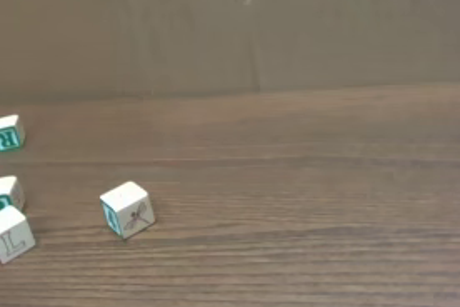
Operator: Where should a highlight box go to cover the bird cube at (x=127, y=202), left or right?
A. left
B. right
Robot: A.
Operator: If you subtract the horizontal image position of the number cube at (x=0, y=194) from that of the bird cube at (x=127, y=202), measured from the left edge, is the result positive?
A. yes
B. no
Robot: A.
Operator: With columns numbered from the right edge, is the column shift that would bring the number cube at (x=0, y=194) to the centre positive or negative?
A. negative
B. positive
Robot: A.
